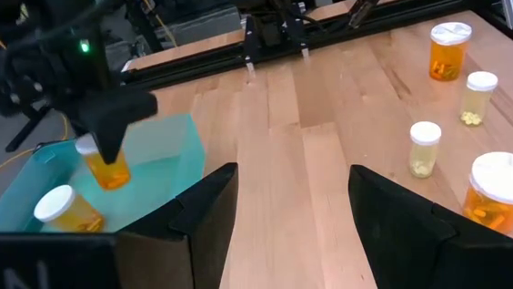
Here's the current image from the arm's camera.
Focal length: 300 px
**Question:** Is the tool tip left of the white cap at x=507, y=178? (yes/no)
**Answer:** Yes.

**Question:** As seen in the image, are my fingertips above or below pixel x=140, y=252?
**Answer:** Above.

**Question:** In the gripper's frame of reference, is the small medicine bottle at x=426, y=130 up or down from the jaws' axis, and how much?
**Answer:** Down by 4.3 centimeters.

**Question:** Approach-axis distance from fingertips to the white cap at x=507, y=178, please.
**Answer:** 10.1 centimeters.

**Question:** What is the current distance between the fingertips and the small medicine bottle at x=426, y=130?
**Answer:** 22.4 centimeters.

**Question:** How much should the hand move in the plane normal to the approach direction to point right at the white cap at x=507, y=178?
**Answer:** Right by 17.3 centimeters, then down by 5.7 centimeters.

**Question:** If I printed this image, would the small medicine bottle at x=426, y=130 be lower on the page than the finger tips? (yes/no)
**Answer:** No.

